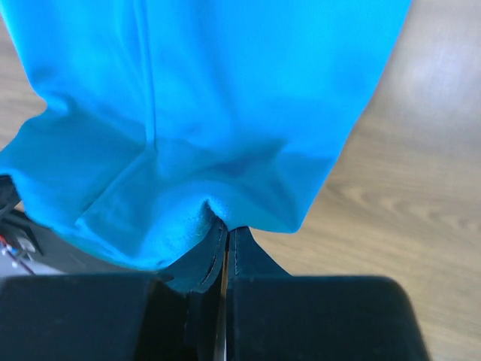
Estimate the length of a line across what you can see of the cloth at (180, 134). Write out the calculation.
Real size ≈ 19.0 cm
Edges: (18, 134), (348, 134)
Size in pixels = 348 - 18 = 330 px
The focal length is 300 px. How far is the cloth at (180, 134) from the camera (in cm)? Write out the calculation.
Distance from the camera = focal length * real size / size in pixels = 300 * 19.0 / 330 = 17.3 cm
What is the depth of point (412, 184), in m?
0.16
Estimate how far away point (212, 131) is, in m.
0.18
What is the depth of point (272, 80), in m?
0.15
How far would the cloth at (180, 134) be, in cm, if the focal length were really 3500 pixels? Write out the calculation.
Distance from the camera = focal length * real size / size in pixels = 3500 * 19.0 / 330 = 201.5 cm
